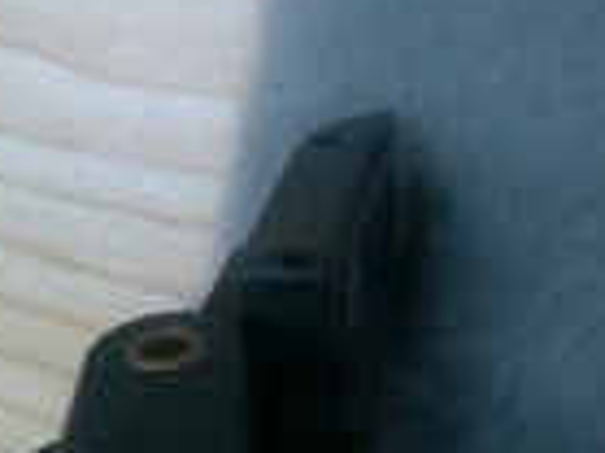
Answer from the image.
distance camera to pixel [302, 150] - 9.7 centimetres
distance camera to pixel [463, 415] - 9.7 centimetres
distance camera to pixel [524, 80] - 11.3 centimetres
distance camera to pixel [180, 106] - 14.7 centimetres
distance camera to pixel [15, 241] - 14.5 centimetres
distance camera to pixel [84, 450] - 6.3 centimetres
